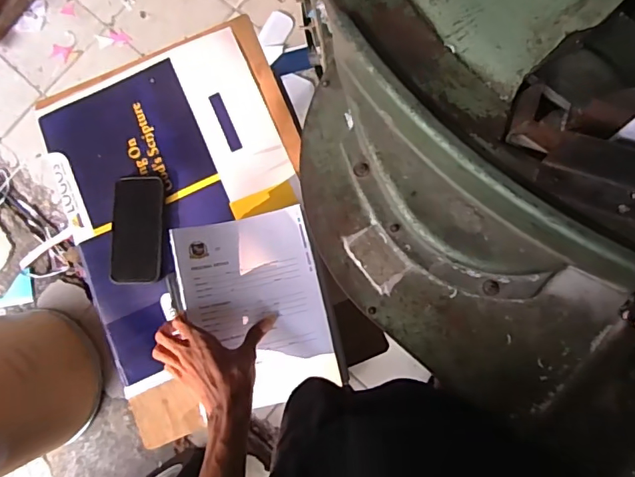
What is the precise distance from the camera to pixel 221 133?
818 mm

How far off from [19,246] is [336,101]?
1387 mm

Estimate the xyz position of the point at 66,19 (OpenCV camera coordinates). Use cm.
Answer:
(-84.3, -73.3, 162.9)

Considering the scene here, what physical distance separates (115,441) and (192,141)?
1.091 metres

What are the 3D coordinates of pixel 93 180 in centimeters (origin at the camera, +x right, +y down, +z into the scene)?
(-38.0, -9.8, 82.4)

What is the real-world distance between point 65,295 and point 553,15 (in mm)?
1578

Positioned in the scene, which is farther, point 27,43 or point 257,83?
point 27,43

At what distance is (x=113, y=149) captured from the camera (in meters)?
0.832

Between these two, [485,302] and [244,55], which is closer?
[485,302]

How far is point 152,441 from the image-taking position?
2.445 feet

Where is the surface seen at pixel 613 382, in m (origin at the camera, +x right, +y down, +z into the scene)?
(0.306, 0.148, 0.513)

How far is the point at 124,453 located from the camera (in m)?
1.472

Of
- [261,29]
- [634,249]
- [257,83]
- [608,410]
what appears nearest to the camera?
[634,249]

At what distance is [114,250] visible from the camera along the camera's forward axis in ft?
2.611

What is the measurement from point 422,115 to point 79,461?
151.0cm

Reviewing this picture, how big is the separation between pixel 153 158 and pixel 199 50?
0.201 metres

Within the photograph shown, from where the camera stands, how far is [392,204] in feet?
1.792

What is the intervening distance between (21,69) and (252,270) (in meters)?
1.433

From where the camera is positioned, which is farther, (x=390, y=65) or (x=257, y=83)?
(x=257, y=83)

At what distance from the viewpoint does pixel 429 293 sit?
54.2 centimetres

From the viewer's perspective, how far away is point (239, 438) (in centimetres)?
52.1

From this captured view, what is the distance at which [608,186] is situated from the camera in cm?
45.9

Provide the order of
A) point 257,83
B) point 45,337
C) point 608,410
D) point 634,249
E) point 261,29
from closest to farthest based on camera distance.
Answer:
point 634,249 → point 608,410 → point 257,83 → point 45,337 → point 261,29
